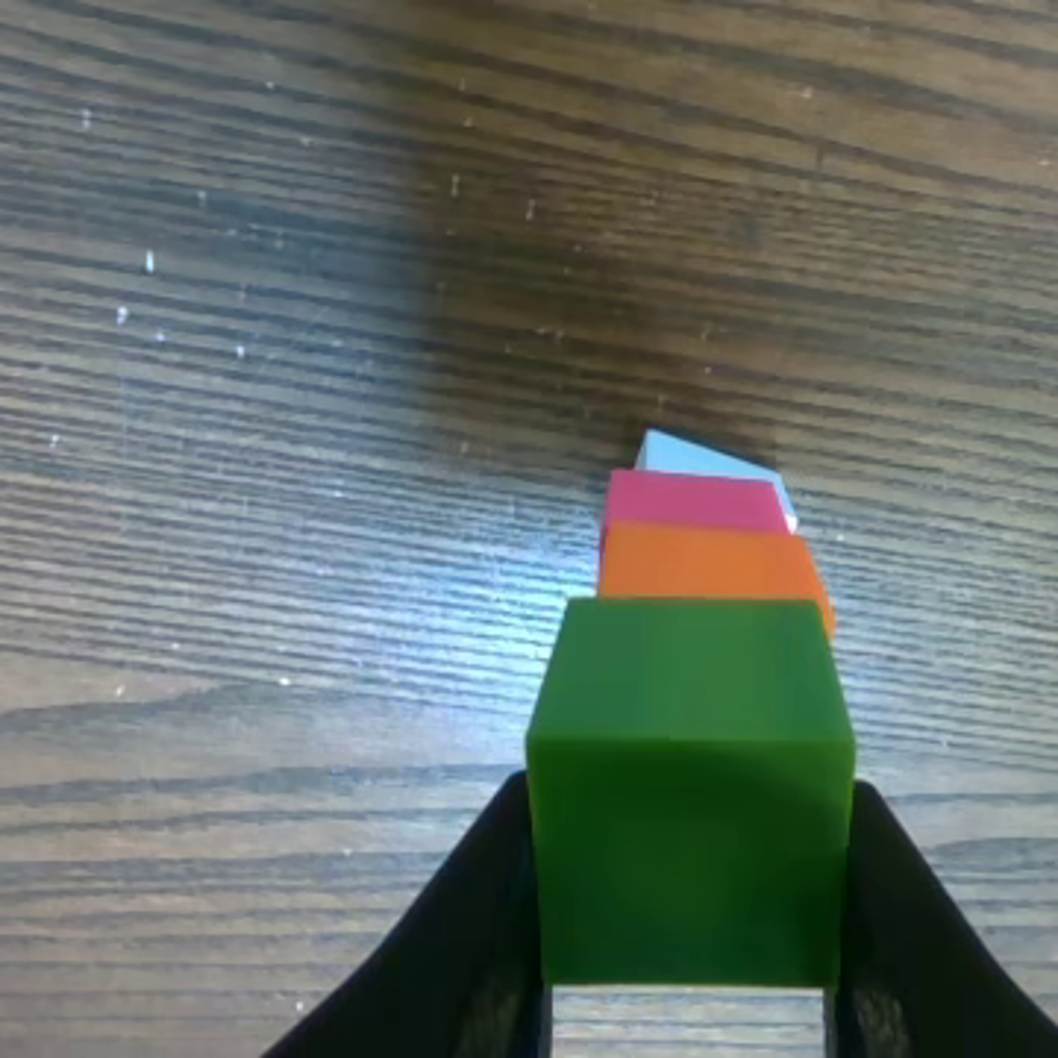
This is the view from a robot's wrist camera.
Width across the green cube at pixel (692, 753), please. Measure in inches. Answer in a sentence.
For the green cube at pixel (692, 753), the width is 1.0 in.
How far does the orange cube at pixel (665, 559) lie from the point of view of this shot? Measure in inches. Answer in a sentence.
The orange cube at pixel (665, 559) appears at a camera distance of 4.5 in.
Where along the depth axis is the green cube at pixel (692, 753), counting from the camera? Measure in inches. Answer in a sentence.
Seen from the camera, the green cube at pixel (692, 753) lies at a depth of 2.9 in.
